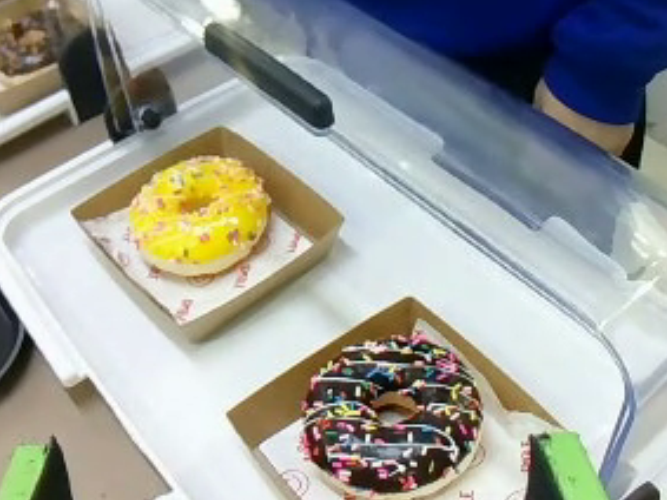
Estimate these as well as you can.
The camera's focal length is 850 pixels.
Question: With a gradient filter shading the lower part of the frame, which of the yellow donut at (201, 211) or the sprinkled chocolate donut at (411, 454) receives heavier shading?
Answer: The sprinkled chocolate donut

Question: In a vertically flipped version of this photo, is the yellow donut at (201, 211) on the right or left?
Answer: Left

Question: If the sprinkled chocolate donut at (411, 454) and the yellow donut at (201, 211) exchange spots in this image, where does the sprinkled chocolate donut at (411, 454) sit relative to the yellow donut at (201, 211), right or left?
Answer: Left

